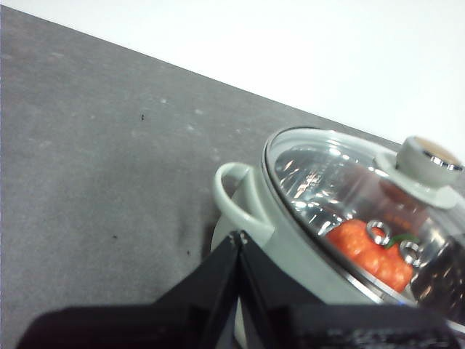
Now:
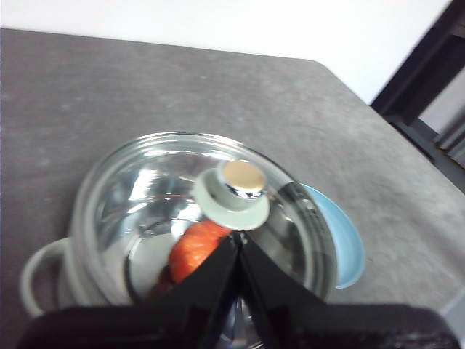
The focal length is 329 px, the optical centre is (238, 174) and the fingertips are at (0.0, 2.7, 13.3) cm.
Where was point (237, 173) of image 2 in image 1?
[430, 147]
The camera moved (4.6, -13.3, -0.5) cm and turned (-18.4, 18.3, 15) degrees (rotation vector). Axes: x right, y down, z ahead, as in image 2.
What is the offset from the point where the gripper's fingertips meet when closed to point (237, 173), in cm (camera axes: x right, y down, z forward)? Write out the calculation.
Same point in image 1: (430, 147)
Lens distortion: small
Without the rotation = (430, 147) rotated by (18.4, -18.3, -15) degrees = (293, 8)
Disparity in y = 8 - 173 = -165 px
Pixels from centre = 8 - 174 = -166 px
Depth = (focal length * move down - pixels from centre * move ahead) / disparity = (329 * (-13.3) - (-166) * (-0.5)) / (-165) = (-4375.7 - 83) / (-165) = -4458.7 / (-165) = 27.0 cm
Right of the camera = (x - centre x) * depth / focal length = (237 - 238) * 27.0 / 329 = -0.1 cm
Down from the camera = (y - centre y) * depth / focal length = (173 - 174) * 27.0 / 329 = -0.1 cm
From the fingertips = (right, down, depth) - fingertips = (-0.1, -0.1, 27.0) - (0.0, 2.7, 13.3) = (-0.1, -2.8, 13.7) cm
Between the fingers? no
